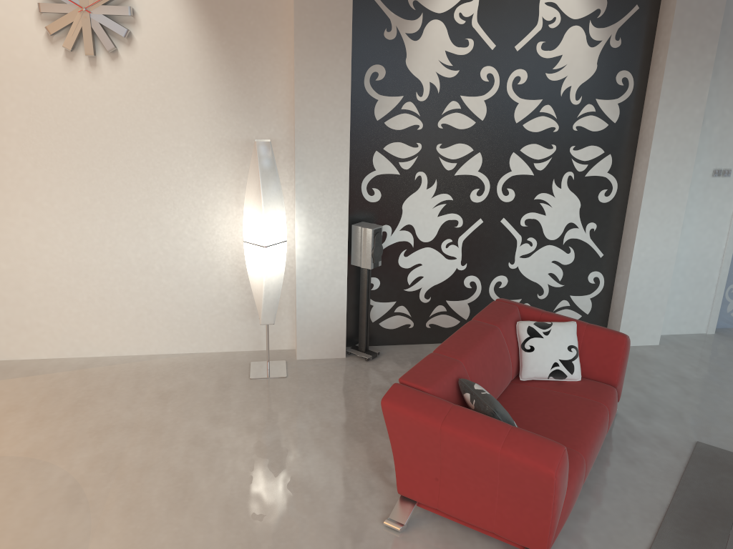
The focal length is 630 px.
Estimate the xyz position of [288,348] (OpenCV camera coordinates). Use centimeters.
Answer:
(-65, 62, 534)

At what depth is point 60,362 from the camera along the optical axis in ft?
16.4

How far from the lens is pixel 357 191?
16.4 feet

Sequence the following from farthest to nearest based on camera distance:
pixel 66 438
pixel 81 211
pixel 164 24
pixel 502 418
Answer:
pixel 81 211 → pixel 164 24 → pixel 66 438 → pixel 502 418

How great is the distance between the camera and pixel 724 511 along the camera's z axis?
139 inches

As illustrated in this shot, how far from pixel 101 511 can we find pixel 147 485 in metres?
0.29

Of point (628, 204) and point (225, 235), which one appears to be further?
point (628, 204)

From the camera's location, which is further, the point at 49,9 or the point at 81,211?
the point at 81,211

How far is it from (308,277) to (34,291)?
6.90 ft

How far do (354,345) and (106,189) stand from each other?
230 cm

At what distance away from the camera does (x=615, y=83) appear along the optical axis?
501cm

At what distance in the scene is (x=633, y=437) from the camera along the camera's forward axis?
423cm

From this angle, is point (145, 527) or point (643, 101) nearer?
point (145, 527)

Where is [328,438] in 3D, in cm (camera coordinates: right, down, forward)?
(-24, 106, 411)

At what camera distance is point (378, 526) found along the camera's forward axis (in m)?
3.36

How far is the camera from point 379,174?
497cm

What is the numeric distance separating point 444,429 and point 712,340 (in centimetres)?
386

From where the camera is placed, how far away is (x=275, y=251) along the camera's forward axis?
15.0 ft

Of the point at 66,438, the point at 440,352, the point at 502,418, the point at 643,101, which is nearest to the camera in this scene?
the point at 502,418

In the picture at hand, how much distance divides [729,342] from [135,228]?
520 cm

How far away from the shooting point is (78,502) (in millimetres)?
3469

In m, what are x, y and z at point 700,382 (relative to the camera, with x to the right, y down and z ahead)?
(2.62, 0.85, 4.98)

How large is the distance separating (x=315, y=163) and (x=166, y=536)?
2.66m
